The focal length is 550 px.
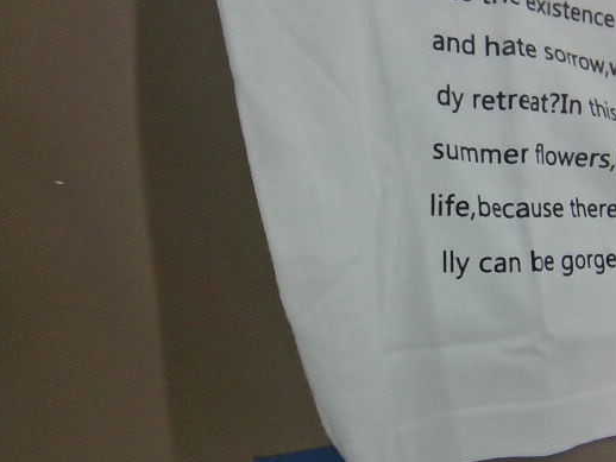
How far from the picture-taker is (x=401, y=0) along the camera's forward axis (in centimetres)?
21.5

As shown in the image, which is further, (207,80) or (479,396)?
(479,396)

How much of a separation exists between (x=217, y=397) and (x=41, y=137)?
0.104m

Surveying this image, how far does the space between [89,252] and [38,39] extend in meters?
0.071

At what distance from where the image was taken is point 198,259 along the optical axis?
19.5 centimetres

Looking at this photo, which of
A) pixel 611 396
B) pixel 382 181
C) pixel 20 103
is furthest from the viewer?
pixel 611 396

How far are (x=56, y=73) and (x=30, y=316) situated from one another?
79 millimetres

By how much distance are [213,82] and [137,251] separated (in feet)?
0.212

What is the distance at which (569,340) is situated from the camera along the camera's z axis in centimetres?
23.2

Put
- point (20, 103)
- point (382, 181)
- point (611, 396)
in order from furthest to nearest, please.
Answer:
point (611, 396), point (382, 181), point (20, 103)

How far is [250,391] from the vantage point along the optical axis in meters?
0.199

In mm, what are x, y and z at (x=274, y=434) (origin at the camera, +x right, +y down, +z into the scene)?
(-12, 73, 201)

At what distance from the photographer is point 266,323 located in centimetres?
20.1

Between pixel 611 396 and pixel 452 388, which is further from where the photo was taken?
pixel 611 396

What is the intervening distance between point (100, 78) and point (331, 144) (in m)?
0.081

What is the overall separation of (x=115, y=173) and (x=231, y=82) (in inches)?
2.02

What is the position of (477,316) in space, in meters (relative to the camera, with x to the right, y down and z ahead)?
(0.068, 0.034, 0.220)

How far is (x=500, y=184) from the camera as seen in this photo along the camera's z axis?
22.5cm

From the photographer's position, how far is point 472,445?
0.220 meters

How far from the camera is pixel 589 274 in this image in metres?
0.237

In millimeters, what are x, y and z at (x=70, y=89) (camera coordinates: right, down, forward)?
(-78, -46, 184)

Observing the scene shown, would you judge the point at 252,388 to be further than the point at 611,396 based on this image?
No

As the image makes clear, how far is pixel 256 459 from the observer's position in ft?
0.653
